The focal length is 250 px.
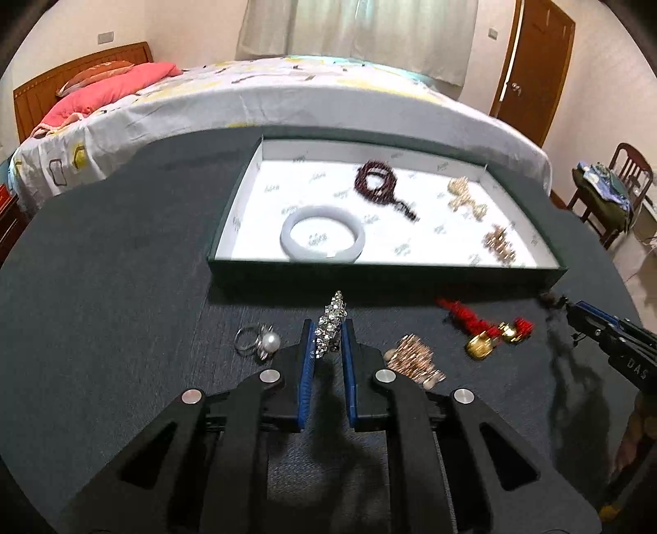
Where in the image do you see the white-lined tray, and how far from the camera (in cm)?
(255, 173), 26.2 cm

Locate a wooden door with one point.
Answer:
[534, 70]

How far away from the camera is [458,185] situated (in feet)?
0.96

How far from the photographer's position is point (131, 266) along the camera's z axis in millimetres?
171

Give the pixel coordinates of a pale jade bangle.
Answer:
(322,234)

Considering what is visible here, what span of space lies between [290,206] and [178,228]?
0.11 m

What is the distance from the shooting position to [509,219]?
269mm

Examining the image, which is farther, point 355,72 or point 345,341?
point 355,72

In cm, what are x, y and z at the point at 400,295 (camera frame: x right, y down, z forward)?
(5.3, 2.2, 18.0)

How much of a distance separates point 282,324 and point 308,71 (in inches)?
34.97

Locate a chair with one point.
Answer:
[599, 203]

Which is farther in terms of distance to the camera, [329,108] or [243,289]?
[329,108]

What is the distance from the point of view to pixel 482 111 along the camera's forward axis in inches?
61.97

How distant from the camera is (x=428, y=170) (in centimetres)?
31.9

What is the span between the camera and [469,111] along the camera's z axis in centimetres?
48.3

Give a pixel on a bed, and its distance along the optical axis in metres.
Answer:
(288, 95), 0.426 metres

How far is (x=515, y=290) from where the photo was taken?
0.638 ft

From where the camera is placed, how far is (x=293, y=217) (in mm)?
216

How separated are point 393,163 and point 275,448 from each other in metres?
0.33

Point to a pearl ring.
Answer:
(263, 343)

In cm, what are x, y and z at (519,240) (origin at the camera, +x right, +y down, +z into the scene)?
(23.6, -3.1, 24.7)

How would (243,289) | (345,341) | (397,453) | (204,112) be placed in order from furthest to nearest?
(204,112)
(243,289)
(345,341)
(397,453)

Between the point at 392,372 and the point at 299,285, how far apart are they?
0.318ft
